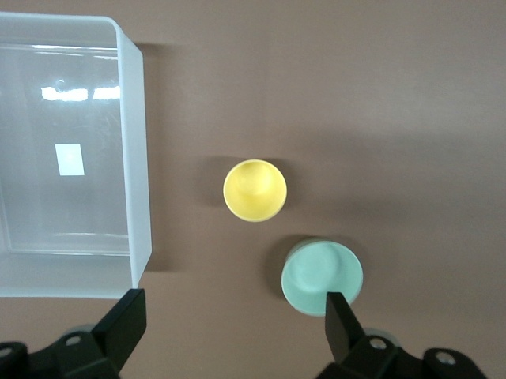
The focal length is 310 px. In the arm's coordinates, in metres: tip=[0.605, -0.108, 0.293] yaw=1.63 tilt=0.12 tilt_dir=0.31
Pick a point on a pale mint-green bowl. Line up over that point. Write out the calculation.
Pale mint-green bowl: pixel (320, 266)
Where the gripper would land: (241, 197)
Offset right in the image ≈ 0.121 m
Offset up in the image ≈ -0.123 m
Image right, in the arm's axes = (cos(yaw), sin(yaw)) = (cos(1.63), sin(1.63)) = (-0.059, 0.998)
Image up, in the arm's axes = (-sin(yaw), cos(yaw)) = (-0.998, -0.059)
Move = offset right × image right + offset up × image up = 0.121 × (-0.059, 0.998) + (-0.123) × (-0.998, -0.059) = (0.116, 0.128) m
Goal = tip + move = (0.605, -0.108) + (0.116, 0.128) = (0.721, 0.020) m
Distance to move = √(0.116² + 0.128²) = 0.173 m
Lined up already (within 0.02 m)? 0.173 ≥ 0.02, so no
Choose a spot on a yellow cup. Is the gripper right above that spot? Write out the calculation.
Yellow cup: pixel (255, 185)
Where the gripper would land: (241, 197)
Offset right in the image ≈ 0.021 m
Offset up in the image ≈ 0.013 m
Image right, in the arm's axes = (cos(yaw), sin(yaw)) = (cos(1.63), sin(1.63)) = (-0.059, 0.998)
Image up, in the arm's axes = (-sin(yaw), cos(yaw)) = (-0.998, -0.059)
Move = offset right × image right + offset up × image up = 0.021 × (-0.059, 0.998) + 0.013 × (-0.998, -0.059) = (-0.014, 0.020) m
Goal = tip + move = (0.605, -0.108) + (-0.014, 0.020) = (0.591, -0.088) m
Distance to move = √((-0.014)² + 0.020²) = 0.024 m
Lined up (within 0.02 m)? 0.024 ≥ 0.02, so no
